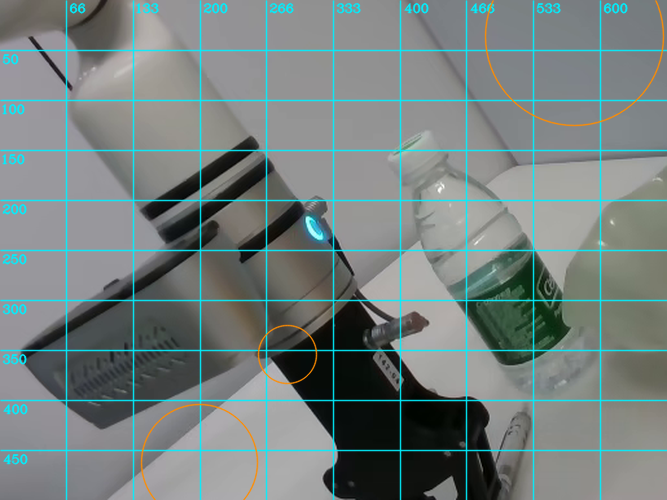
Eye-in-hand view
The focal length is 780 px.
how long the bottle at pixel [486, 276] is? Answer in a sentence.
The longest measurement of the bottle at pixel [486, 276] is around 180 mm.

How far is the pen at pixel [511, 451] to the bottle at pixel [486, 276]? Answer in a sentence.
In the real scene, the pen at pixel [511, 451] and the bottle at pixel [486, 276] are separated by 100 mm, point to point.

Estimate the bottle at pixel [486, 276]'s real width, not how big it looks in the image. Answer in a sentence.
From the image, the width of the bottle at pixel [486, 276] is estimated at 58 mm.

